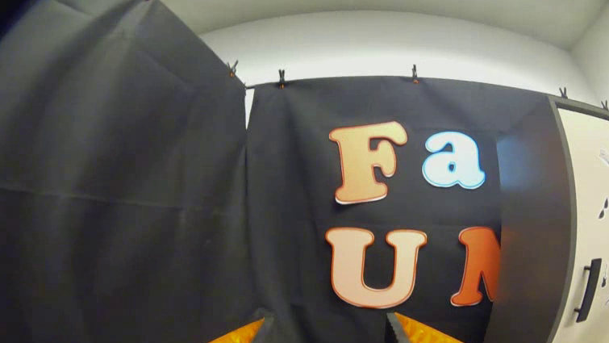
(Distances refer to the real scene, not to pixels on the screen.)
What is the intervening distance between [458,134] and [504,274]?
0.606 metres

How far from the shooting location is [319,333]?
31.34 inches

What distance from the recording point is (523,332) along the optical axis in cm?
30.9

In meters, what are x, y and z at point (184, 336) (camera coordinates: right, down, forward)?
(-0.319, 0.449, 0.470)

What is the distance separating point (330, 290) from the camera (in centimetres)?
82.9

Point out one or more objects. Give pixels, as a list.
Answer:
- cabinet [599,248]

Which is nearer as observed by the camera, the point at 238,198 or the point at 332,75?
the point at 238,198

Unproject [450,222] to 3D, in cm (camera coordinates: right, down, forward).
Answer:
(49.7, 18.6, 76.2)

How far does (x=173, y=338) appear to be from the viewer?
1.434 ft

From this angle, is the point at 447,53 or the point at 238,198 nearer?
the point at 238,198

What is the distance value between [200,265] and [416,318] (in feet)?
2.399

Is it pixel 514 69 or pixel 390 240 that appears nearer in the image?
pixel 390 240

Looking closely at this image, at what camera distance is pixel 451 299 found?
665mm

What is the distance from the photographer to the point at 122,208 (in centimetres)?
45.0

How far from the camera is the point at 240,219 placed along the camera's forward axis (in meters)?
0.867

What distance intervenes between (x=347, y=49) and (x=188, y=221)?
46.59 inches

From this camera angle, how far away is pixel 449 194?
0.797 m

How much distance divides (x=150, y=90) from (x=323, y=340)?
1102 millimetres
